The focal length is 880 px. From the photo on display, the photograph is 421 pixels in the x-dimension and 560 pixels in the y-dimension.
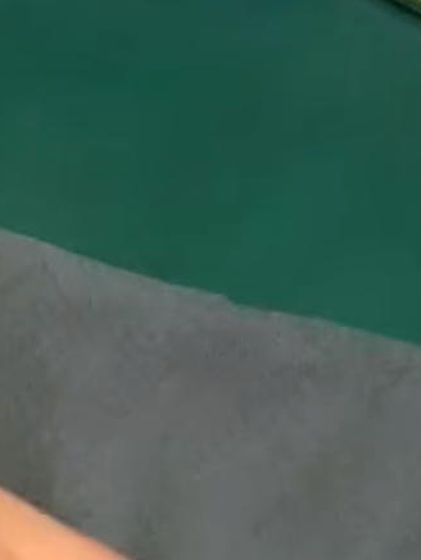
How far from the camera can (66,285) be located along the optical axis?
191 mm

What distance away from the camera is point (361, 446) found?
175 mm

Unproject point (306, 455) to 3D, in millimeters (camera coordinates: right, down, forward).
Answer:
(19, 35, 174)

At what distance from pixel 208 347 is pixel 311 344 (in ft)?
0.071

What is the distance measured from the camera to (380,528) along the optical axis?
0.166 metres

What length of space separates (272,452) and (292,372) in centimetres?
1.8

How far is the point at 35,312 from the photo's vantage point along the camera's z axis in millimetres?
188

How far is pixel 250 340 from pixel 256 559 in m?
0.045

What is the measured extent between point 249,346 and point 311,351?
0.013m

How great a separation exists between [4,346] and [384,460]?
8.2cm

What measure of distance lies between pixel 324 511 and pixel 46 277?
0.253 feet

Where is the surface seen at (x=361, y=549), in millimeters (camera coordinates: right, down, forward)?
(29, 51, 164)

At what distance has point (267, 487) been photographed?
170mm

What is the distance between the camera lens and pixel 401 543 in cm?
16.4

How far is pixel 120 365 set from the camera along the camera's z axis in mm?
181

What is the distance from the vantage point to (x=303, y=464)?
17.3 centimetres

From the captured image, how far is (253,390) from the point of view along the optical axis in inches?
7.09

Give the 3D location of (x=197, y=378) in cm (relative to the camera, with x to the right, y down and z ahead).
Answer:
(-0.3, 2.0, 18.0)
